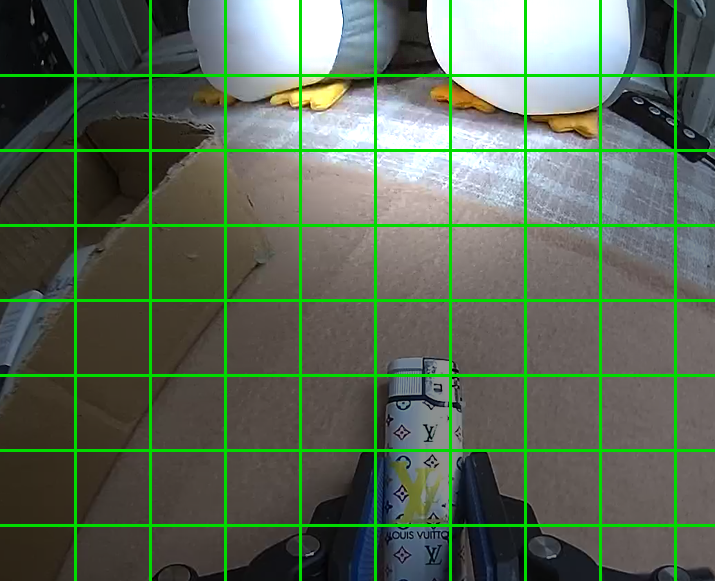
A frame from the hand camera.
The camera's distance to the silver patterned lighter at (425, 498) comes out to 100 mm.
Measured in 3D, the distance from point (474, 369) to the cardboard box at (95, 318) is 128 mm.
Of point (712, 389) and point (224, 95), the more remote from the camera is point (224, 95).
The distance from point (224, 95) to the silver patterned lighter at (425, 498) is 330 mm.
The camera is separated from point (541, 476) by 112 mm.
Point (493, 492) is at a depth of 86 mm.
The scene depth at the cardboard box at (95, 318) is 120 mm.
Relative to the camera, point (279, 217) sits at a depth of 207 mm.
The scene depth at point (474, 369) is 139 mm.
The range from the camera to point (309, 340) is 160 mm.
